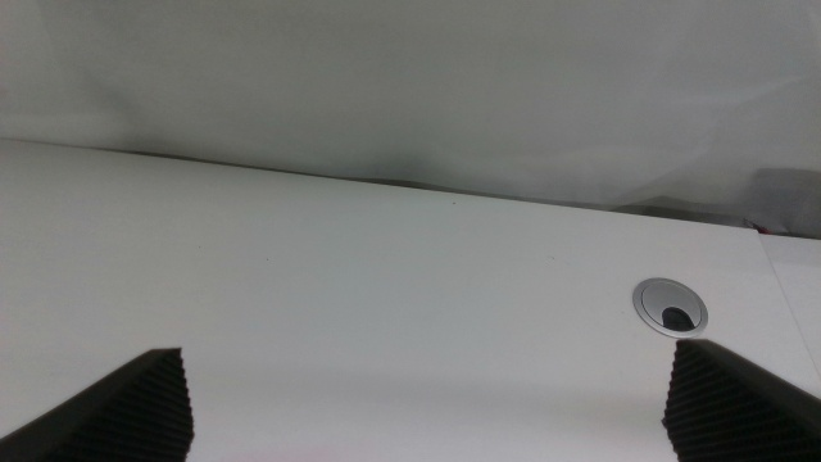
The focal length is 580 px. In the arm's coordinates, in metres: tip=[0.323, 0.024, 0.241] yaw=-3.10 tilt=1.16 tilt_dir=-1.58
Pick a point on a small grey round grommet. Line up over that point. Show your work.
Small grey round grommet: at (671, 308)
Where the gripper would land: below the image
Error right in the image ≈ 0.216 m
Error up in the image ≈ 0.216 m
Image right, in the arm's axes = (cos(yaw), sin(yaw)) = (cos(-3.10), sin(-3.10)) = (-0.999, -0.042)
Image up, in the arm's axes = (-sin(yaw), cos(yaw)) = (0.042, -0.999)
Move = error right · image right + error up · image up = 0.216 · (-0.999, -0.042) + 0.216 · (0.042, -0.999) = (-0.207, -0.225) m
Target = tip + move = (0.323, 0.024) + (-0.207, -0.225) = (0.116, -0.201) m
Length of the move = √((-0.207)² + (-0.225)²) = 0.306 m
Already lined up (within 0.02 m)? 0.306 ≥ 0.02, so no
